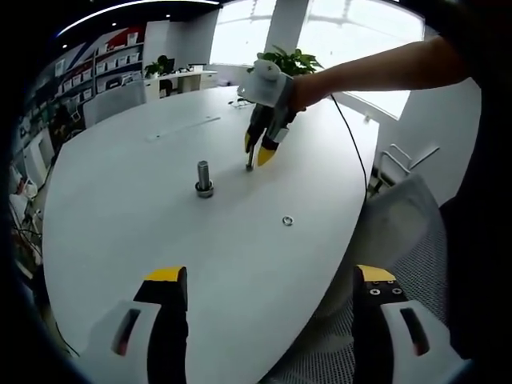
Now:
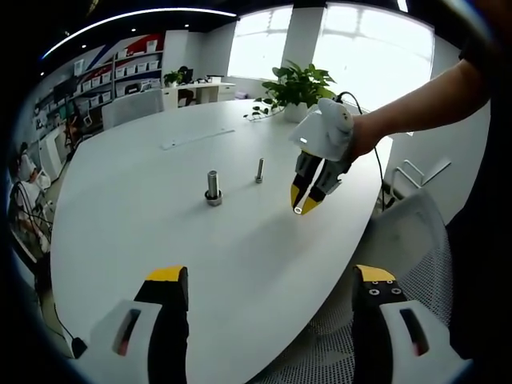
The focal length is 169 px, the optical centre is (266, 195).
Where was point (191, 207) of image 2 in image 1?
[182, 200]
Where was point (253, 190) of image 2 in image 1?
[244, 179]
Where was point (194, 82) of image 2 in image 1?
[175, 71]
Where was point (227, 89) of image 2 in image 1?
[209, 77]
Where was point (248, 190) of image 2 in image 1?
[239, 179]
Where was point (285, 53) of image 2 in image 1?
[269, 38]
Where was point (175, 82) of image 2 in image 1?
[156, 73]
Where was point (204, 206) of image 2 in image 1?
[195, 198]
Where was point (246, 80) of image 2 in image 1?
[229, 67]
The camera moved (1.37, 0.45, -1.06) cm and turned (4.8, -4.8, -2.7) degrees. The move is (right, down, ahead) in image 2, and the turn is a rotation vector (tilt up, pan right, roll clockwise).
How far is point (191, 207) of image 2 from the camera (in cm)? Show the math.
Match in image 1: (182, 200)
Lens distortion: too large to triangulate
Depth ≈ 30.0 cm
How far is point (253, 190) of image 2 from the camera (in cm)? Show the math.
Match in image 1: (244, 179)
Lens distortion: small
Without the rotation = (244, 179) rotated by (-4.8, 4.8, 2.7) degrees = (259, 193)
Disparity in x = 259 - 253 = 6 px, too small to triangulate
Depth ≈ 36.7 cm
